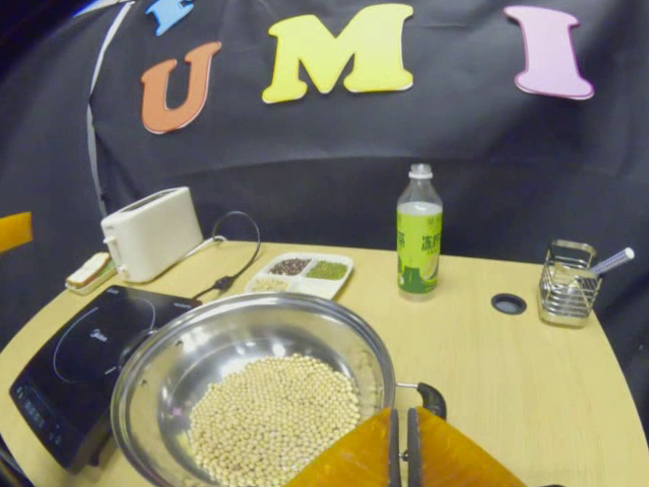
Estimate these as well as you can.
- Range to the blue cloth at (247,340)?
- Not found
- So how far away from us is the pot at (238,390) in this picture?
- 274 mm
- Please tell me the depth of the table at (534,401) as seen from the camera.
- 231 mm
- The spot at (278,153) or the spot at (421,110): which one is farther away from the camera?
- The spot at (278,153)
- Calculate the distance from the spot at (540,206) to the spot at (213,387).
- 691 mm
